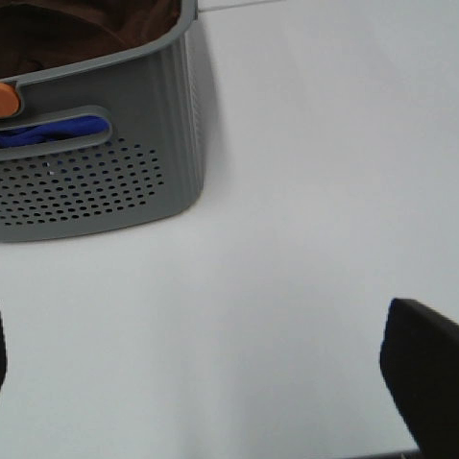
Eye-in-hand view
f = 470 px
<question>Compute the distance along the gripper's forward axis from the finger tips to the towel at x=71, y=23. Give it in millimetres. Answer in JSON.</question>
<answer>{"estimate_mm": 423}</answer>
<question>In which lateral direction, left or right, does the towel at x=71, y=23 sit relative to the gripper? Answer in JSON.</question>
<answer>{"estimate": "left"}</answer>
